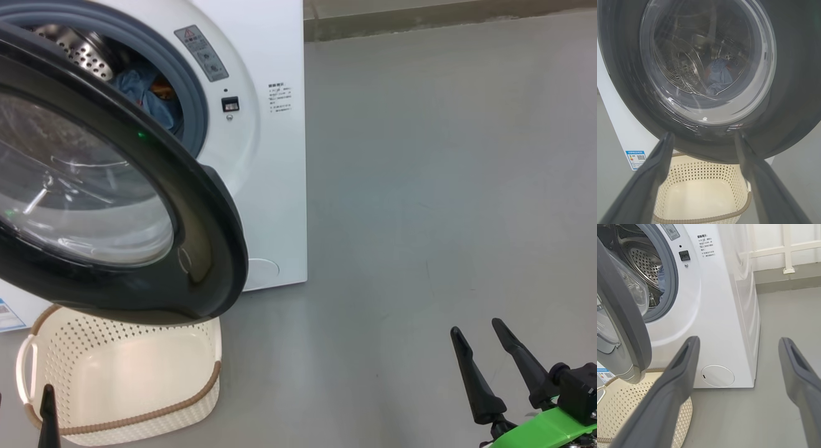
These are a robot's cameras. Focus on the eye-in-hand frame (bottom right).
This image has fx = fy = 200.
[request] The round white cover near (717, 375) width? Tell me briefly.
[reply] It measures about 10.3 centimeters.
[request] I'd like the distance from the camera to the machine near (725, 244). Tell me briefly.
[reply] I'd say 43.6 centimeters.
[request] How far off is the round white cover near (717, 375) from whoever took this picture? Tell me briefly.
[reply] It's 60.7 centimeters away.
